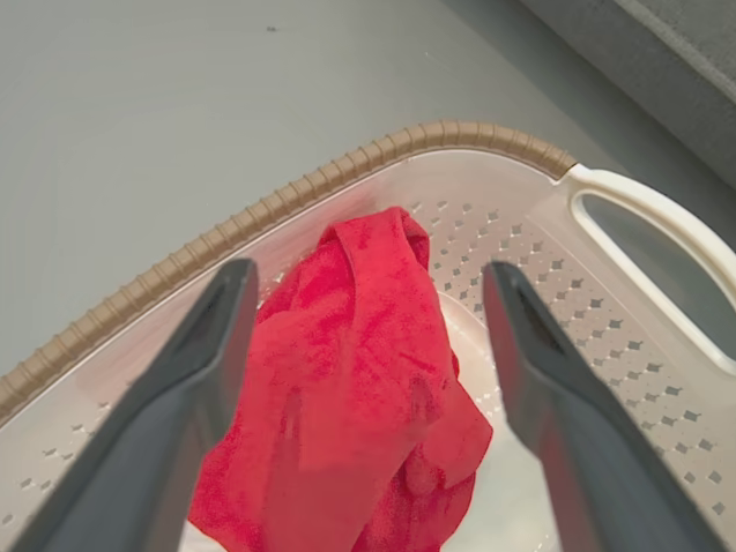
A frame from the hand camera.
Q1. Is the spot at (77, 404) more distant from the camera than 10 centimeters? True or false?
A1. true

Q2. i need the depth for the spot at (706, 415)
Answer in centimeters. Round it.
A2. The depth is 25 centimeters.

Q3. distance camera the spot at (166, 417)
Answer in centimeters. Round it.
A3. It's roughly 8 centimeters from the lens.

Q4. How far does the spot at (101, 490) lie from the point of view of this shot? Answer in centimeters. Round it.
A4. I'd estimate 7 centimeters.

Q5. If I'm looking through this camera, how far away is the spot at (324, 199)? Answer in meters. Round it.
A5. Close to 0.22 meters.

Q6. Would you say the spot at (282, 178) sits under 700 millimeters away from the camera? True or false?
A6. true

